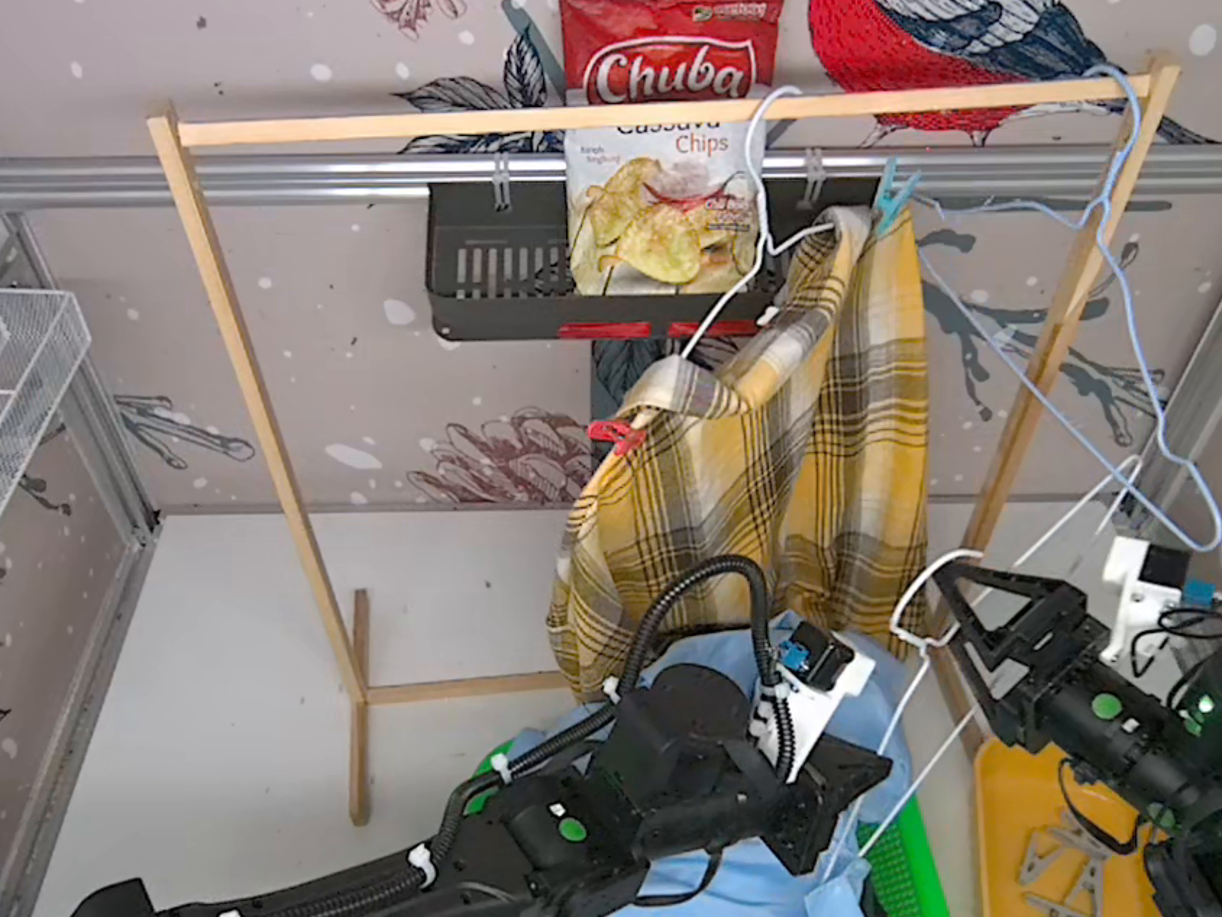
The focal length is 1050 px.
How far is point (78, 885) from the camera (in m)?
0.949
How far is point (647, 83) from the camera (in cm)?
86.5
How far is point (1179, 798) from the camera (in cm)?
58.3
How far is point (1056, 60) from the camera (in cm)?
91.0
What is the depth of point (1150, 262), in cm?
107.1
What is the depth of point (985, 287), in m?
1.107
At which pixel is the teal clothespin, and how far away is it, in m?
(894, 197), 0.795 m
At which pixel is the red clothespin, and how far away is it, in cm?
(624, 442), 69.3 cm
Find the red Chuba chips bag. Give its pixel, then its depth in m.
(650, 213), 0.873 m
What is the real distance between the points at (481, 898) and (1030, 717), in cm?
34.2
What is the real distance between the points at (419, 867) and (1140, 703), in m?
0.423
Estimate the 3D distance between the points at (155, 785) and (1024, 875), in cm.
80.6
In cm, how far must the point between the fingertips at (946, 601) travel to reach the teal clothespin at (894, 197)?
31.7
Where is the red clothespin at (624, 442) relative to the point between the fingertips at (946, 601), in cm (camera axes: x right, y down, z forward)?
-21.6, -10.5, -1.4
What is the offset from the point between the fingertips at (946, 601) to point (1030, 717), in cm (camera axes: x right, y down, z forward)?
2.3, 6.9, -7.9
